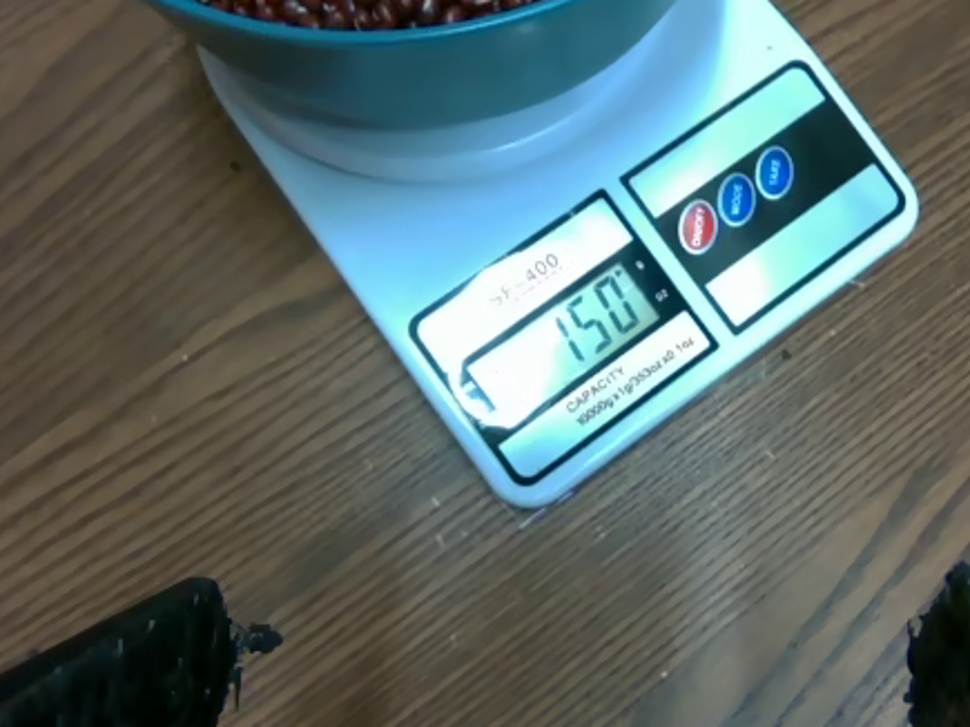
> Under 30 cm from my fingertips to the display?
Options: Yes | No
Yes
